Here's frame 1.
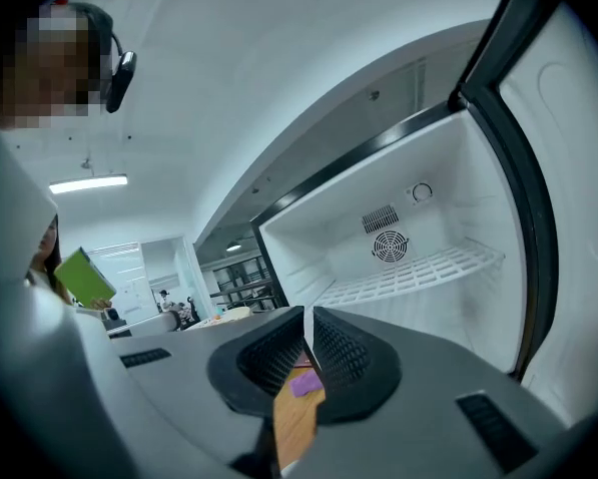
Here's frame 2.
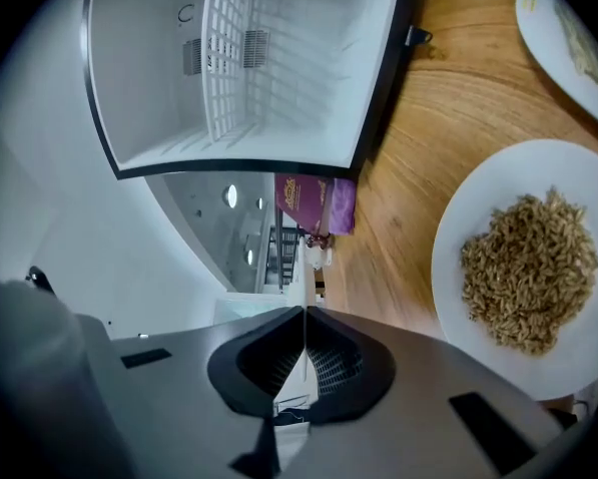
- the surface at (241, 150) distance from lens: 19cm.
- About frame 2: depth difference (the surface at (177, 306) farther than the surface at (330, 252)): 216cm.
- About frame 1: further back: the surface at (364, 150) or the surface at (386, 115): The surface at (386, 115).
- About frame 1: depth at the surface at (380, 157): 16cm.
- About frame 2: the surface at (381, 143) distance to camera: 19cm.
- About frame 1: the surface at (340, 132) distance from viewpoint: 255cm.
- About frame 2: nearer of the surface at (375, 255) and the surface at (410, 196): The surface at (410, 196).
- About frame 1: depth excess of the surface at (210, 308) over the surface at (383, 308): 254cm.
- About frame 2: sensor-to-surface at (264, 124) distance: 29cm.
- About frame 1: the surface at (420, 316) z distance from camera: 32cm.
